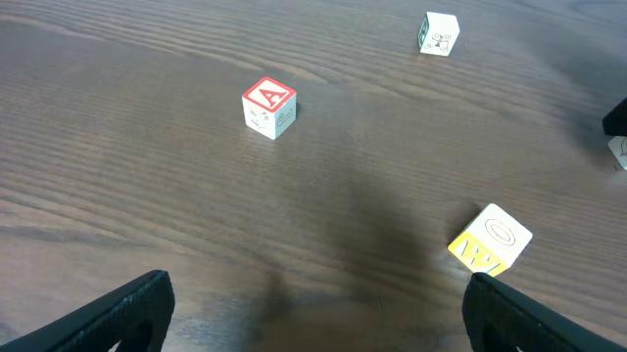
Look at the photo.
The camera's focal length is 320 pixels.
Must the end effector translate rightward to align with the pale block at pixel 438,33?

Yes.

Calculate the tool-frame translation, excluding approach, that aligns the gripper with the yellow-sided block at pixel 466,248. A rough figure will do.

Right: 9 cm / down: 5 cm.

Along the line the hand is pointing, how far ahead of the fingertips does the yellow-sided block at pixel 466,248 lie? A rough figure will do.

8 cm.

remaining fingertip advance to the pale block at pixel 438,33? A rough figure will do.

27 cm.

